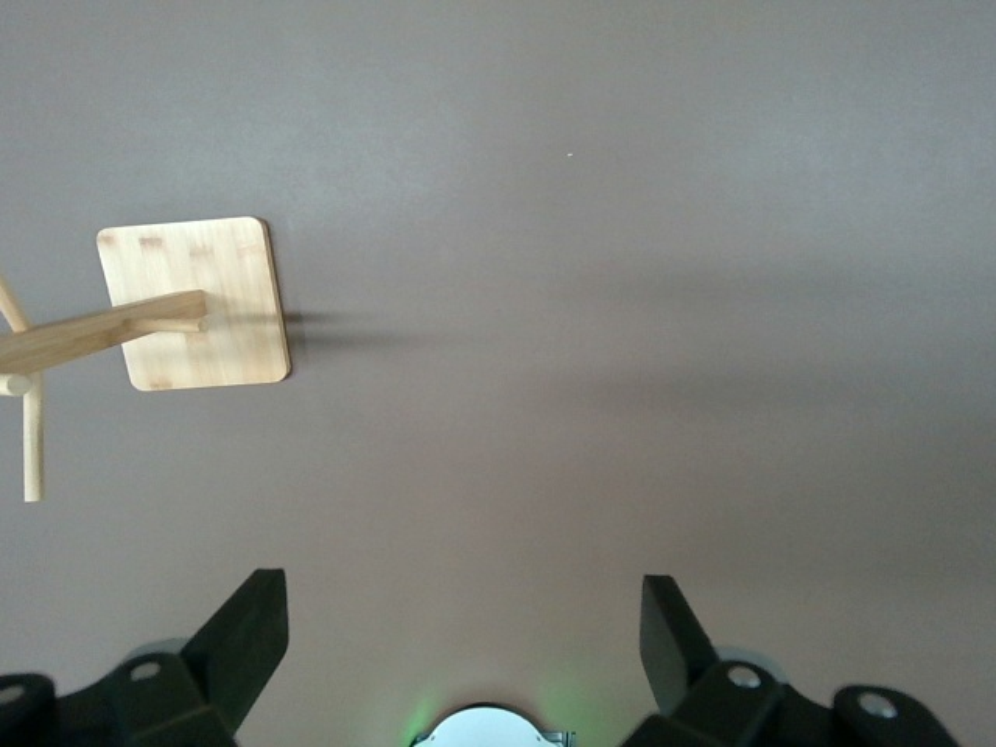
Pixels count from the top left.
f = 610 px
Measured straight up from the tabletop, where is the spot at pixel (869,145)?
It's 0.000 m up.
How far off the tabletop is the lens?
The camera is at 0.590 m.
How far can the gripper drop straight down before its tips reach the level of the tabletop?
I'd estimate 0.447 m.
